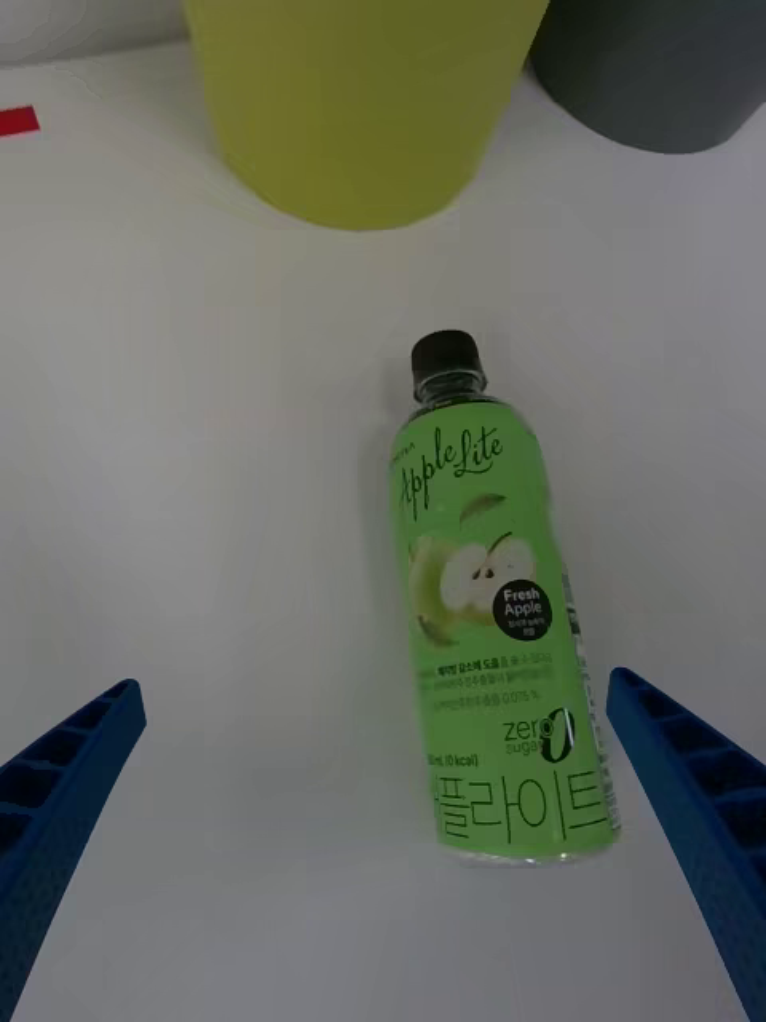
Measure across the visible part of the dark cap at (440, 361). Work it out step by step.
Real size ≈ 3.0 cm
Endpoints: (411, 364), (480, 357)
Size in pixels = √((480 - 411)² + (364 - 357)²) = 69 px
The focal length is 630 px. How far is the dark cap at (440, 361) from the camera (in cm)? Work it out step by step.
Depth = focal length × real size / size in pixels = 630 × 3.0 / 69 = 27.4 cm
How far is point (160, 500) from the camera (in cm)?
27.8
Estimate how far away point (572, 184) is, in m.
0.374
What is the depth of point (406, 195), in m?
0.325
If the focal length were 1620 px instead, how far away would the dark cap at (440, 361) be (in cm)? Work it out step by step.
Depth = focal length × real size / size in pixels = 1620 × 3.0 / 69 = 70.4 cm
